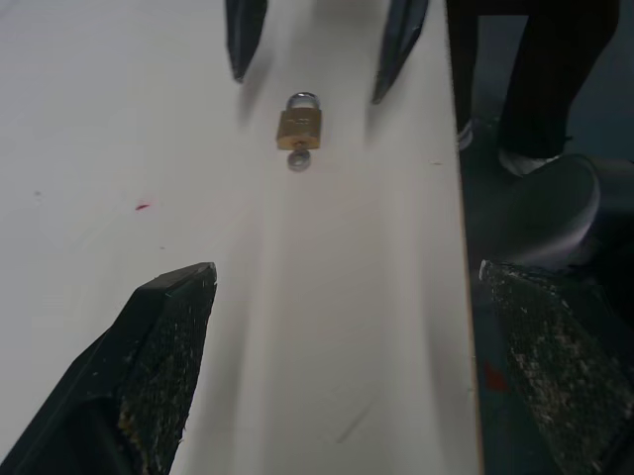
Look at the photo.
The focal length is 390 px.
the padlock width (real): 2.2cm
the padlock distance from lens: 19.8cm
